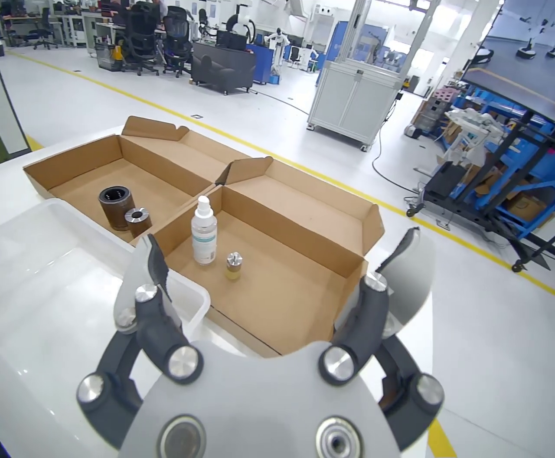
[request] What's the distance to the bottle from the camera position?
[reply] Around 13 inches
[request] Planning a pinch grasp: is the bottle narrower than the 4 inches finger gap? Return a boolean.
[reply] True
[request] Checking: how far is the brass-coloured fitting seen at x=233, y=264 from the bottle seen at x=204, y=231?
[reply] Around 3 inches
